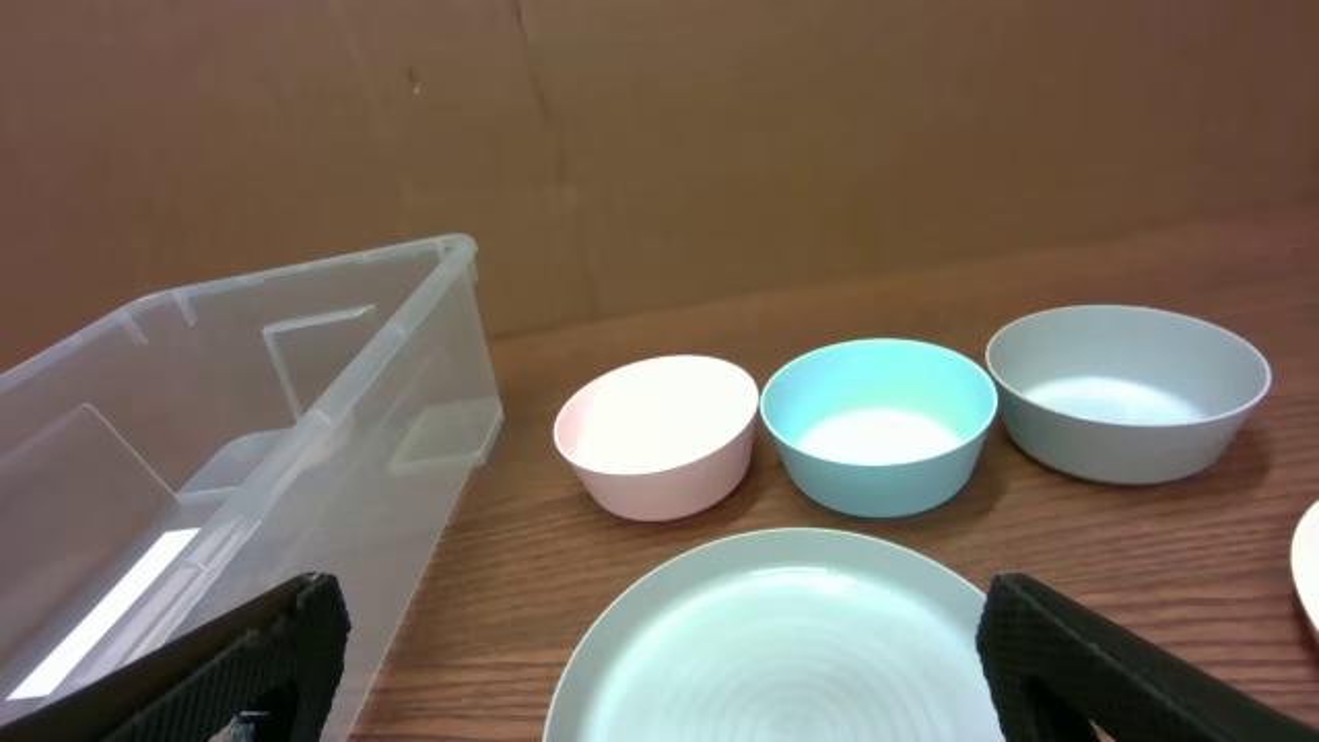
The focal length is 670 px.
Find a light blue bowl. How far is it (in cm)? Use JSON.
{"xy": [881, 405], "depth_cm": 40.5}
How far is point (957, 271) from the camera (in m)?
0.572
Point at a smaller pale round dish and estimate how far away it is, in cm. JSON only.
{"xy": [656, 423], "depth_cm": 44.0}
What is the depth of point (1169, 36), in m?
0.513
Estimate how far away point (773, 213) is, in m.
0.591
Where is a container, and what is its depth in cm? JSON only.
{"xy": [1134, 384], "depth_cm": 39.1}
